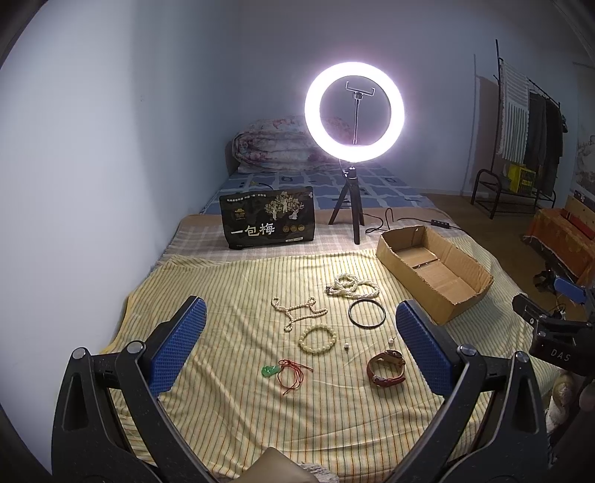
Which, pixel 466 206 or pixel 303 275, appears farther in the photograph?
pixel 466 206

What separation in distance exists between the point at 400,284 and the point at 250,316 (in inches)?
12.50

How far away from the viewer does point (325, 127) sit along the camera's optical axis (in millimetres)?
512

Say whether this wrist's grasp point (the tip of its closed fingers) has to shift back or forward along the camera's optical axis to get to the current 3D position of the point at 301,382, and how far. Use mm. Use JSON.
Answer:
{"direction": "forward", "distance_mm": 155}

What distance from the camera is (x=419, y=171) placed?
188.5 centimetres

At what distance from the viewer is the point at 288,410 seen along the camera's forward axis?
24.7cm

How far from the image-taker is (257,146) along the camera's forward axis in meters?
1.23

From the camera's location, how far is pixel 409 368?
0.936ft

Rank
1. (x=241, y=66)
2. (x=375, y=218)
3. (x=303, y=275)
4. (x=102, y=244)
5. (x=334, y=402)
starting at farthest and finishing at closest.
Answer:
(x=241, y=66) > (x=375, y=218) > (x=303, y=275) > (x=102, y=244) > (x=334, y=402)

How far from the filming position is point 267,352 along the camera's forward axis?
332mm

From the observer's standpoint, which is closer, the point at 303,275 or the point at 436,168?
the point at 303,275

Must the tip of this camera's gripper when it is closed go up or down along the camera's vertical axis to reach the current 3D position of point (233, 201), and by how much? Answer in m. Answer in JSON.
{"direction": "up", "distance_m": 0.118}

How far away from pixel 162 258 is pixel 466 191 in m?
2.64

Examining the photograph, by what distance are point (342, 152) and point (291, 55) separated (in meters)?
1.37

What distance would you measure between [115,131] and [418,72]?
2.13 metres

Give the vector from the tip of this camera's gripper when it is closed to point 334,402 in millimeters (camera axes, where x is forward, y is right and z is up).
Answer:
(125, 51, -199)

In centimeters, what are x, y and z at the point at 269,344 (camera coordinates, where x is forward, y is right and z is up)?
(34.2, -4.6, -17.9)

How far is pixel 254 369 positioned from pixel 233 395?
0.189 feet

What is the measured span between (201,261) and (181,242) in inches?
5.60

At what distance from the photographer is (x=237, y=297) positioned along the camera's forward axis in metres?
0.44

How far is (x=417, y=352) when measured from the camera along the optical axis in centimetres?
8.0

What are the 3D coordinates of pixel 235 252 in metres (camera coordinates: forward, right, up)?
(0.577, -0.163, -0.046)

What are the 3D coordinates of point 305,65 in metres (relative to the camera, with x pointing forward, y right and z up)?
(1.359, 0.053, 1.253)

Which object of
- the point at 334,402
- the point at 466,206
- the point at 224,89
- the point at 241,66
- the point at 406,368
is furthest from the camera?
the point at 466,206

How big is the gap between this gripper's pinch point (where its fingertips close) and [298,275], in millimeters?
370

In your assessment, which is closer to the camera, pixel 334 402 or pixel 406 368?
pixel 334 402

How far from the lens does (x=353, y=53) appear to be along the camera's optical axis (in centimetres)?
134.0
